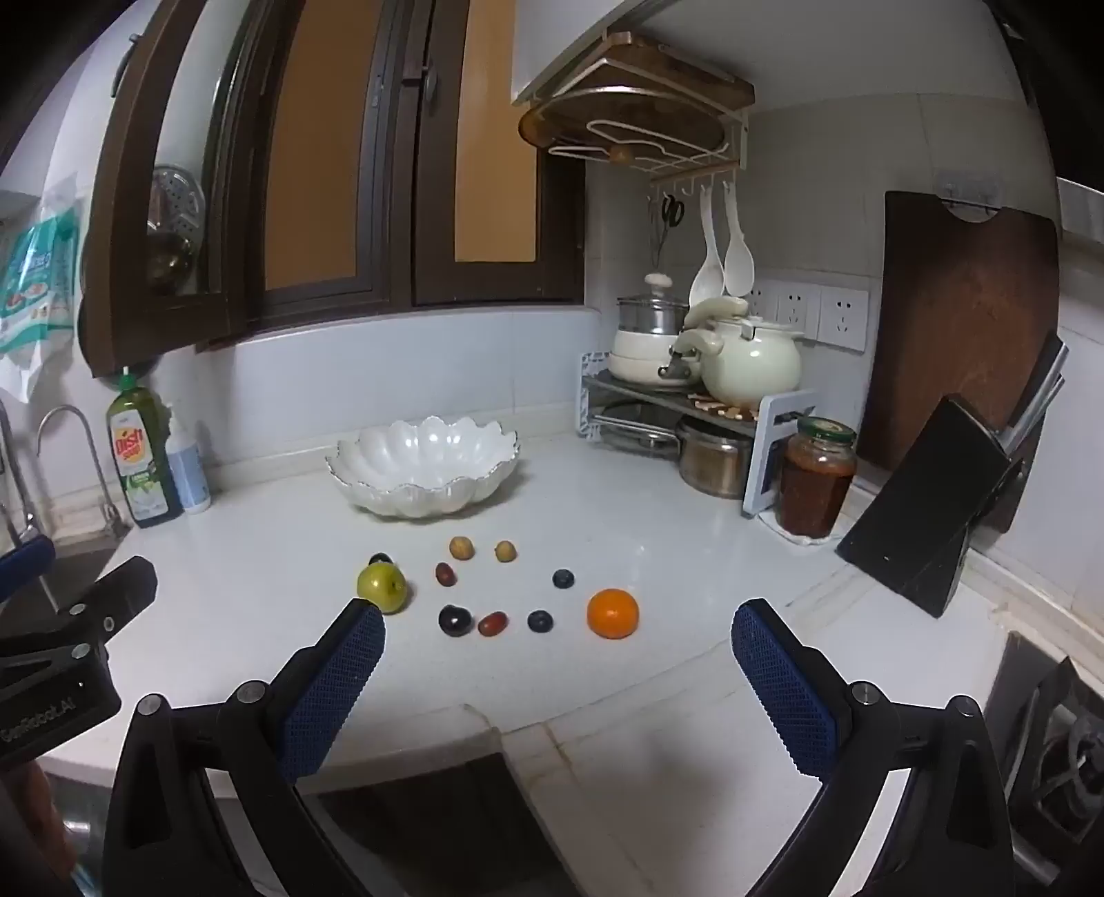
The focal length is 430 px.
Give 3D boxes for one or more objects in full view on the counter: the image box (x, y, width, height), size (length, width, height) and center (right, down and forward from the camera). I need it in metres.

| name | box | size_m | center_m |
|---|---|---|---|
| orange tangerine | [587, 589, 53, 50] | [0.042, 0.027, 0.034] | [0.051, 0.145, 0.340] |
| dark blueberry | [438, 604, 35, 33] | [0.027, 0.017, 0.021] | [-0.083, 0.152, 0.338] |

